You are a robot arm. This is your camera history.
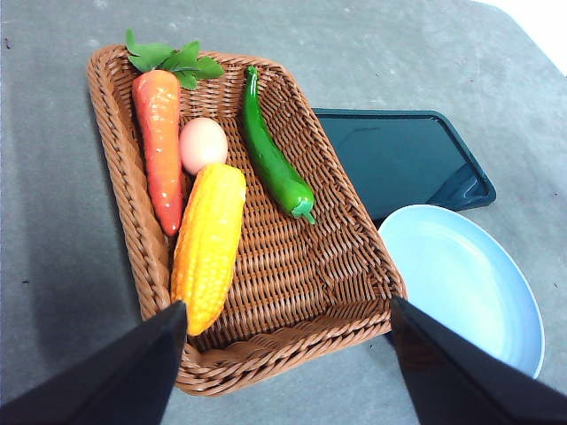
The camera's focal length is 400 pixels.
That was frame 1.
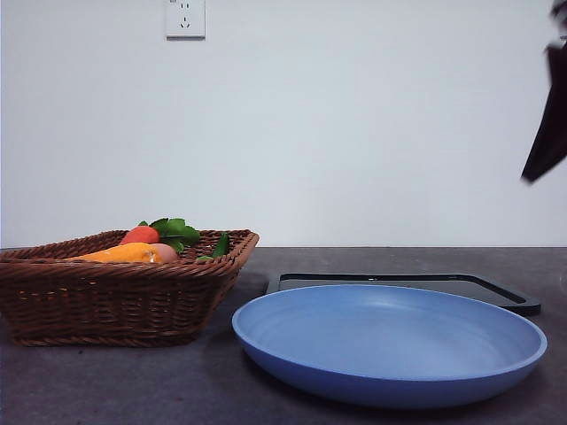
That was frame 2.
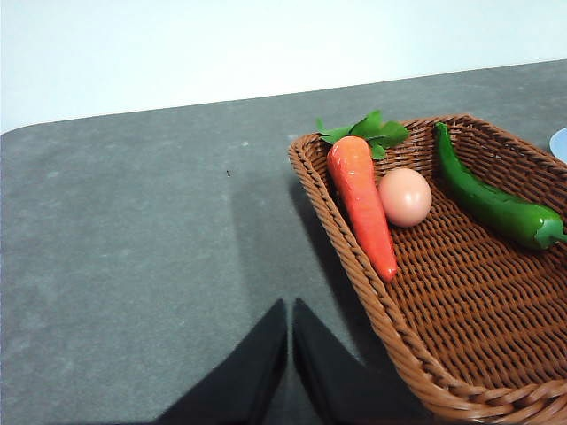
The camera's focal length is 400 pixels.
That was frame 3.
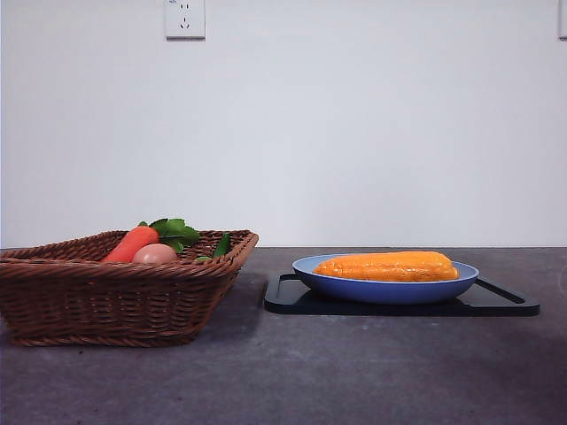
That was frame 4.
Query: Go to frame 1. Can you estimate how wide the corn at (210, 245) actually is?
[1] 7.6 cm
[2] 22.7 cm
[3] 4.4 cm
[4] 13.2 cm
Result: 3
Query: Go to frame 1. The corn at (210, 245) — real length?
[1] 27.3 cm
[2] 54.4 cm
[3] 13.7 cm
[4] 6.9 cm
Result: 3
